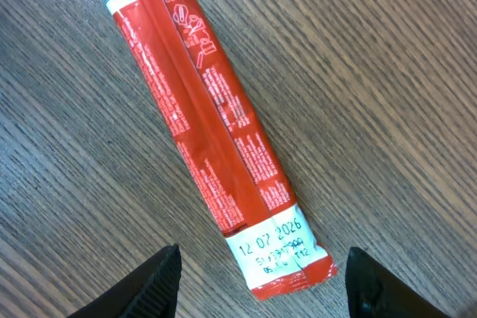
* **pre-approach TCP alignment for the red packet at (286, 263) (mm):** right by 9 / down by 14
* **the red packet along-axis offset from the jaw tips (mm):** 13
